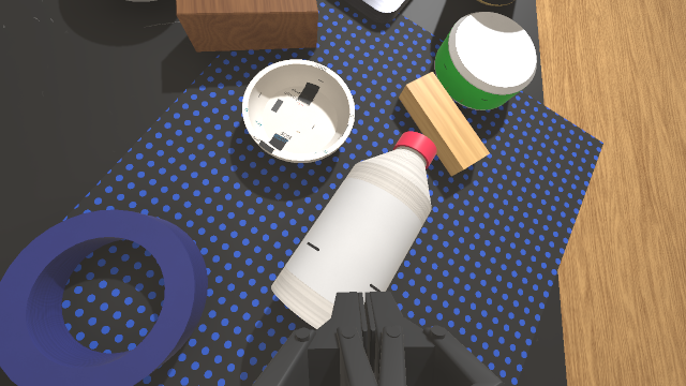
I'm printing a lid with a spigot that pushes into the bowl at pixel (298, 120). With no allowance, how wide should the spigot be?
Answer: 3.1 inches
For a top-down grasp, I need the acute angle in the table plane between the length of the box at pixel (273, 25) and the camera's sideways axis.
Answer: 9°
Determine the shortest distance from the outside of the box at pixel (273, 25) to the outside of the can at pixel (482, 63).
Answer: 4.5 inches
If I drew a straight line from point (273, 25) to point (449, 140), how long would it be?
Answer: 6.9 inches
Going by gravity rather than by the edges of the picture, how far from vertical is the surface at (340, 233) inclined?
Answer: 61°
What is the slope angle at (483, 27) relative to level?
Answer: 0°
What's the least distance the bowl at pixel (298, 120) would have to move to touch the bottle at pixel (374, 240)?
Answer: 0.8 inches
